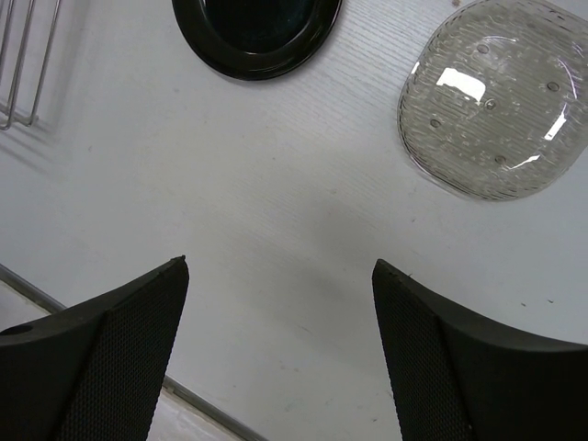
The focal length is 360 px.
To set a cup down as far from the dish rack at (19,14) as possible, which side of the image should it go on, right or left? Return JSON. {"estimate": "right"}
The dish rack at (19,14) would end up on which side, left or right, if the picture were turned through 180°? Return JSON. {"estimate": "right"}
